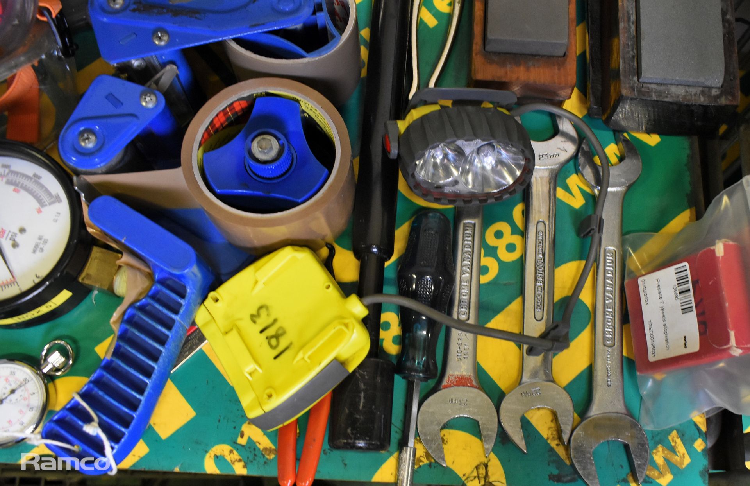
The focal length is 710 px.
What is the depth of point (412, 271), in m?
0.40
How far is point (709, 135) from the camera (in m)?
0.46
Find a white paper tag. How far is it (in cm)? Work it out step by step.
Pixel: (669, 312)
Endpoints: (666, 268), (671, 357)
Apparent size = sqrt((671 - 666)^2 + (357 - 268)^2) = 89 px
True size: about 4.9 cm
Distance from the camera = focal length * true size / apparent size = 710 * 4.9 / 89 = 39.1 cm
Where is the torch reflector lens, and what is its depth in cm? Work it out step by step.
Pixel: (466, 155)
Endpoints: (398, 154), (533, 155)
Apparent size = sqrt((533 - 398)^2 + (155 - 154)^2) = 135 px
True size: about 7.3 cm
Distance from the camera = focal length * true size / apparent size = 710 * 7.3 / 135 = 38.4 cm
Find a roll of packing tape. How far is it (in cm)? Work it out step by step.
Pixel: (289, 220)
Endpoints: (211, 98), (332, 238)
Apparent size = sqrt((332 - 211)^2 + (238 - 98)^2) = 185 px
True size: about 9.9 cm
Distance from the camera = focal length * true size / apparent size = 710 * 9.9 / 185 = 38.0 cm
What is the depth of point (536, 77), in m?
0.43
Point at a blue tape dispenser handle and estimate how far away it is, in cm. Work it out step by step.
Pixel: (134, 340)
Endpoints: (93, 473), (166, 232)
Apparent size = sqrt((166 - 93)^2 + (473 - 232)^2) = 252 px
True size: about 13.6 cm
Distance from the camera = focal length * true size / apparent size = 710 * 13.6 / 252 = 38.3 cm
